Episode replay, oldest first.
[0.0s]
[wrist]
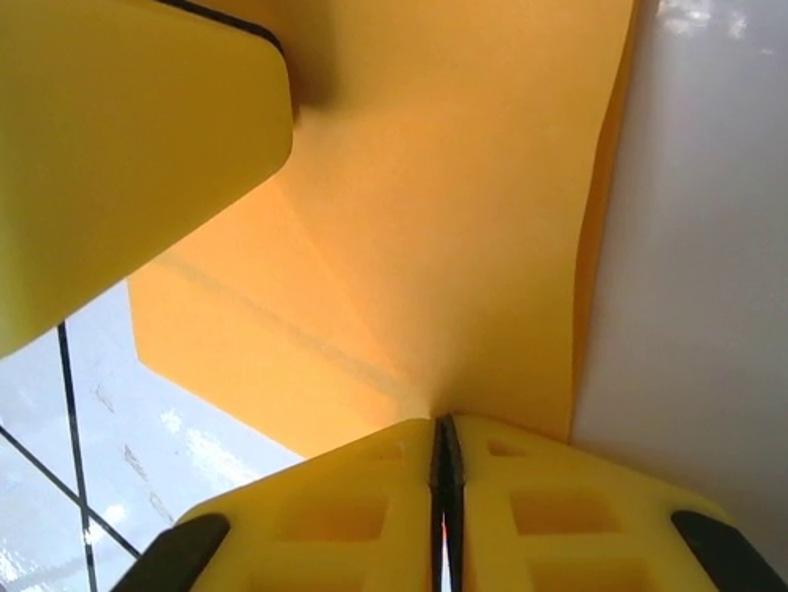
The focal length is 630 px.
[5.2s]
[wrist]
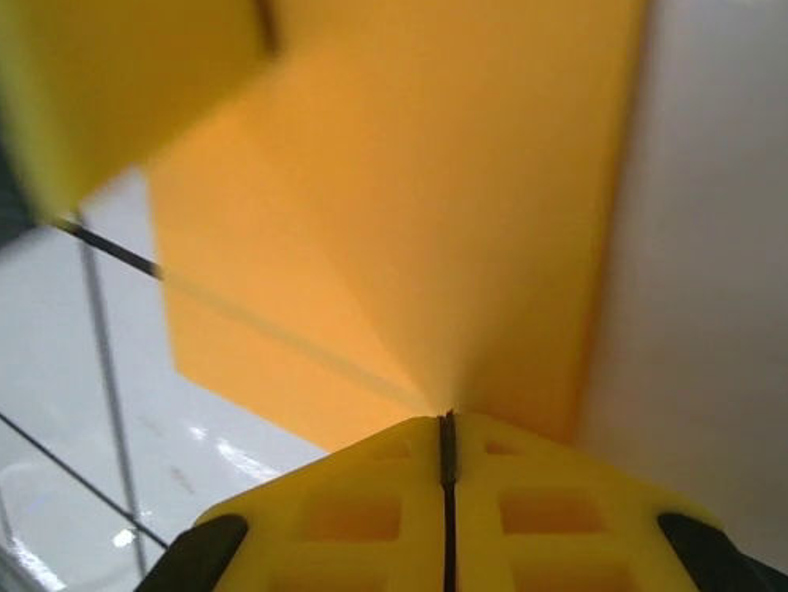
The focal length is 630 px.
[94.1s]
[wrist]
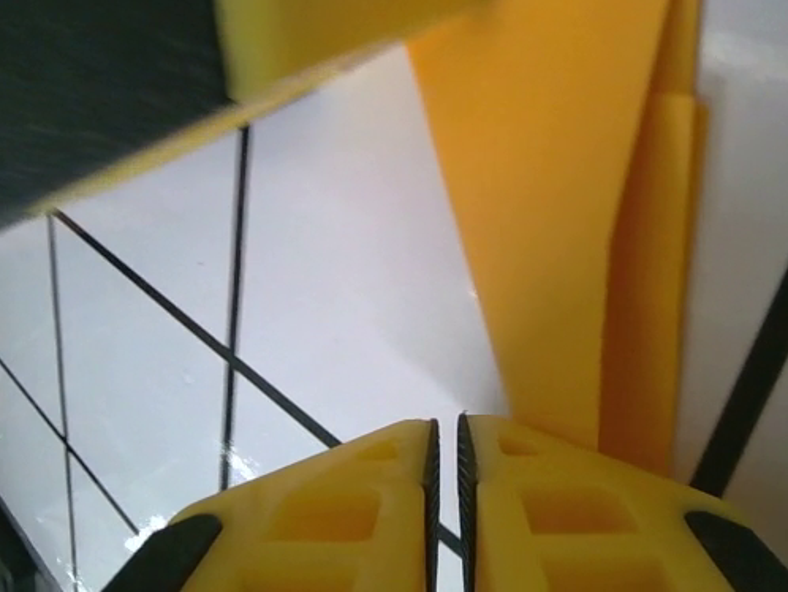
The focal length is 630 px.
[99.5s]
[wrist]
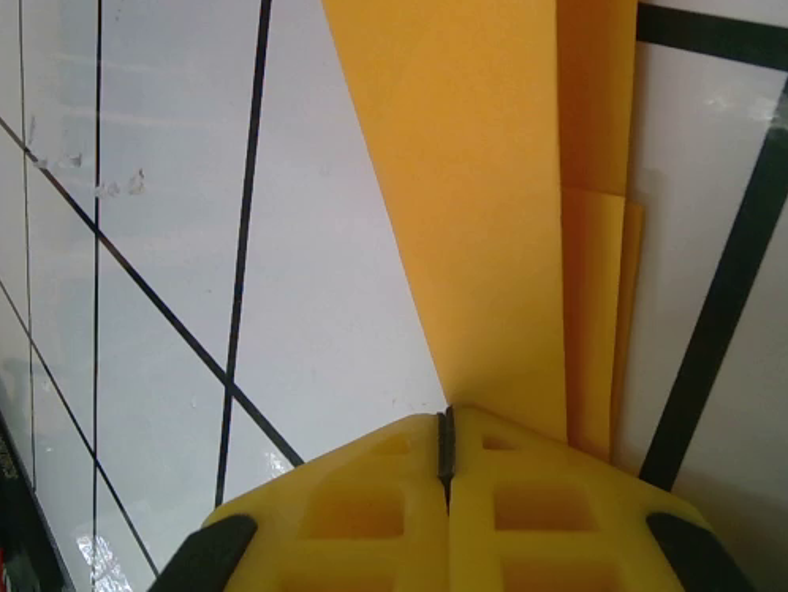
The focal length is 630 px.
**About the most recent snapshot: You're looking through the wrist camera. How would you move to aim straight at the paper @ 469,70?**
0 cm to the right, 5 cm up

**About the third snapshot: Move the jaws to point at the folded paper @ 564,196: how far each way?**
1 cm to the right, 4 cm up

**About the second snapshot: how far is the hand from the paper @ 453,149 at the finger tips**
4 cm

